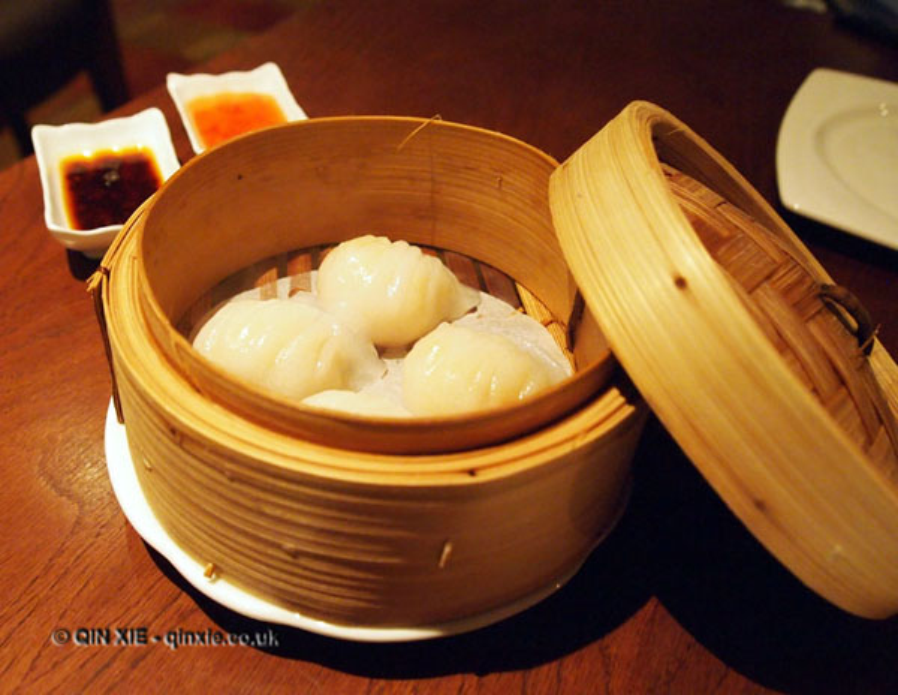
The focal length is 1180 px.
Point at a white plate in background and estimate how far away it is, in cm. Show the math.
Pixel: (843, 155)
Endpoints: (828, 69), (856, 235)
Size in pixels = √((856 − 828)² + (235 − 69)²) = 168 px
Physical size ≈ 7.4 cm
Depth = focal length × physical size / size in pixels = 1180 × 7.4 / 168 = 52.0 cm
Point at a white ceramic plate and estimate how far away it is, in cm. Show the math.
Pixel: (259, 605)
Endpoints: (124, 511), (547, 596)
Size in pixels = √((547 − 124)² + (596 − 511)²) = 431 px
Physical size ≈ 12.6 cm
Depth = focal length × physical size / size in pixels = 1180 × 12.6 / 431 = 34.5 cm
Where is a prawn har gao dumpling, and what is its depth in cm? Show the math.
Pixel: (288, 348)
Endpoints: (199, 330), (385, 367)
Size in pixels = √((385 − 199)² + (367 − 330)²) = 190 px
Physical size ≈ 6.1 cm
Depth = focal length × physical size / size in pixels = 1180 × 6.1 / 190 = 37.9 cm
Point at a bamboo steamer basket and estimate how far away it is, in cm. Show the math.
Pixel: (344, 468)
Endpoints: (183, 171), (538, 593)
Size in pixels = √((538 − 183)² + (593 − 171)²) = 551 px
Physical size ≈ 15.5 cm
Depth = focal length × physical size / size in pixels = 1180 × 15.5 / 551 = 33.2 cm
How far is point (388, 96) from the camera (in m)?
0.559
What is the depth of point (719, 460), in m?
0.313
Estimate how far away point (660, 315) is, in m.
0.313
